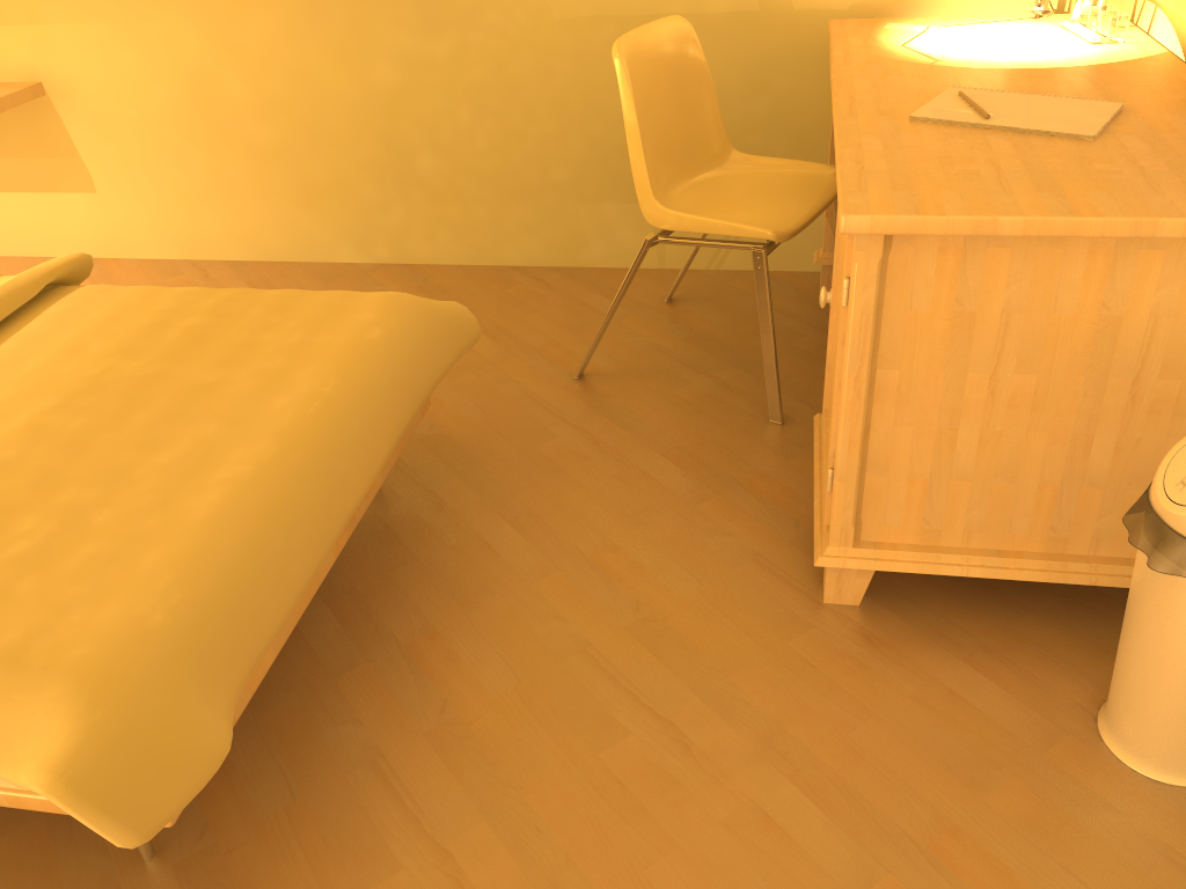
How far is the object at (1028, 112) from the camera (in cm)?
177.0
